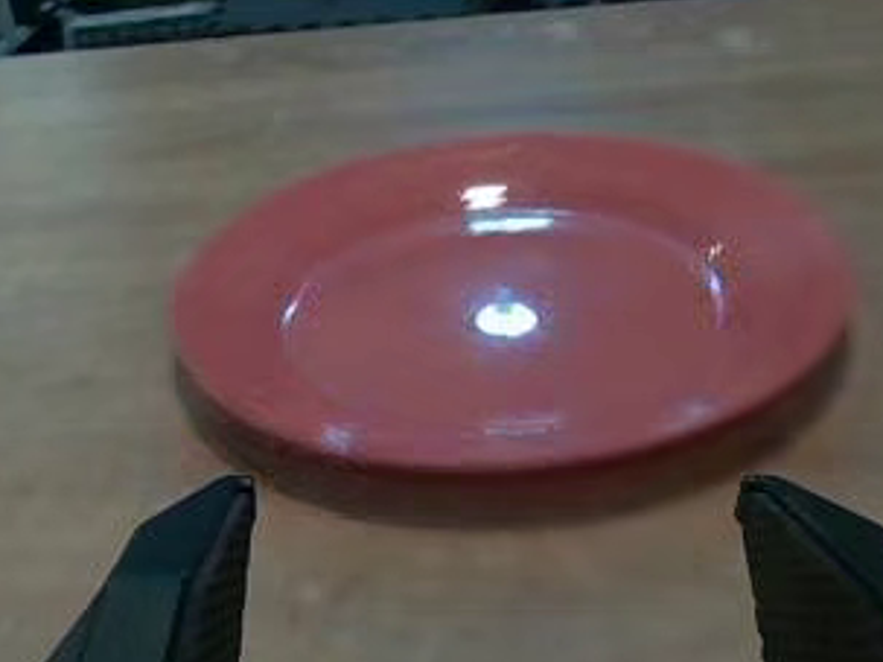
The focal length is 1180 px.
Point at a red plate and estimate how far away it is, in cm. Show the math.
Position in the image: (526, 301)
Opposite edges: (177, 331), (850, 275)
Size in the image = √((850 - 177)² + (331 - 275)²) = 675 px
Actual size ≈ 20.5 cm
Distance from the camera = focal length · actual size / size in the image = 1180 · 20.5 / 675 = 35.8 cm
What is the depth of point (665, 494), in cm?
28.4
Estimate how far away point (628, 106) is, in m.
0.538
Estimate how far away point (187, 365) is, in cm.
34.9
